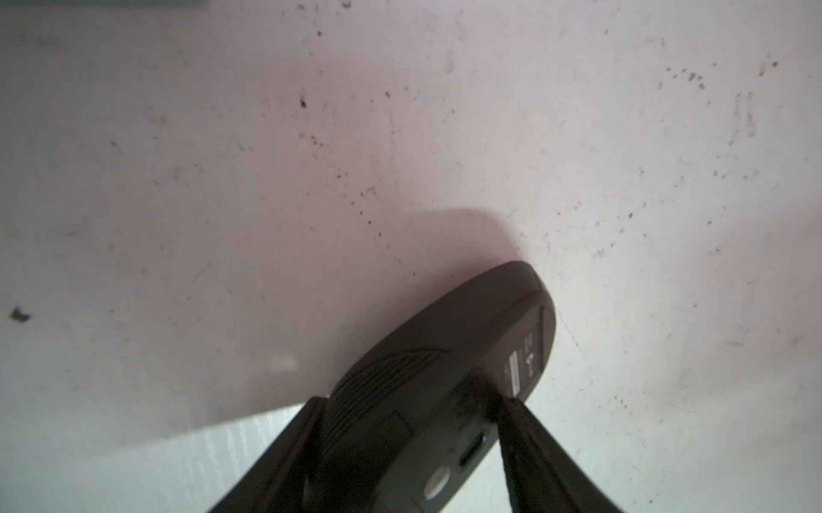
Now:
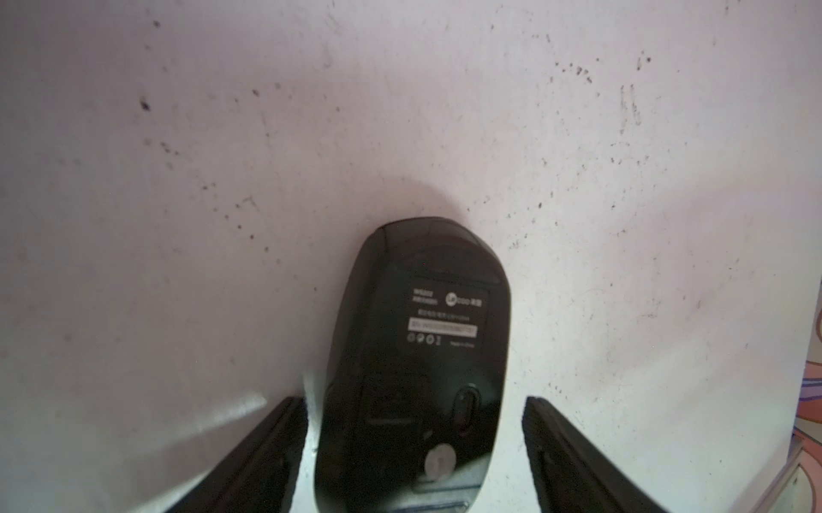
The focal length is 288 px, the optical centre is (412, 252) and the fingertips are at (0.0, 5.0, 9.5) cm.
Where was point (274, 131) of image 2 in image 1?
[398, 129]
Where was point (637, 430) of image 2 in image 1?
[702, 462]
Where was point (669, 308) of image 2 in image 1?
[758, 338]
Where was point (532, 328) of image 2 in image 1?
[606, 339]
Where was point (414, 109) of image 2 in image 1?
[520, 113]
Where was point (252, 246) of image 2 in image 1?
[369, 230]
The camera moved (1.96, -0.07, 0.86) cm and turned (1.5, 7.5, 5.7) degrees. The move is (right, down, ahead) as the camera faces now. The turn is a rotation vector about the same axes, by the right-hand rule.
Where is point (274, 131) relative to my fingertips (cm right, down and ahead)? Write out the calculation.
Match in image 1: (398, 129)
Lens distortion: small
Without the rotation = (398, 129) rotated by (-1.5, -7.5, -5.7) degrees = (348, 140)
Parallax in x = 348 - 274 = 74 px
Pixels from centre = 348 - 412 = -64 px
Depth = (focal length × move right - pixels from centre × move ahead) / parallax = (288 × 1.96 - (-64) × 0.86) / 74 = (564.48 - (-55.04)) / 74 = 619.52 / 74 = 8.4 cm
Right of the camera ≈ -4.0 cm
Down from the camera ≈ -3.3 cm
From the fingertips = (right, down, depth) - fingertips = (-4.0, -3.3, 8.4) - (0.0, 5.0, 9.5) = (-4.0, -8.3, -1.1) cm
Between the fingers? no
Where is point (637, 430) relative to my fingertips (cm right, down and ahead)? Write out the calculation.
Match in image 1: (702, 462)
Lens distortion: small
Without the rotation = (702, 462) rotated by (-1.5, -7.5, -5.7) degrees = (655, 423)
Parallax in x = 655 - 637 = 18 px
Pixels from centre = 655 - 412 = 243 px
Depth = (focal length × move right - pixels from centre × move ahead) / parallax = (288 × 1.96 - 243 × 0.86) / 18 = (564.48 - 208.98) / 18 = 355.5 / 18 = 19.8 cm
Right of the camera ≈ 15.6 cm
Down from the camera ≈ 11.6 cm
From the fingertips = (right, down, depth) - fingertips = (15.6, 11.6, 19.8) - (0.0, 5.0, 9.5) = (15.6, 6.6, 10.3) cm
Between the fingers? no
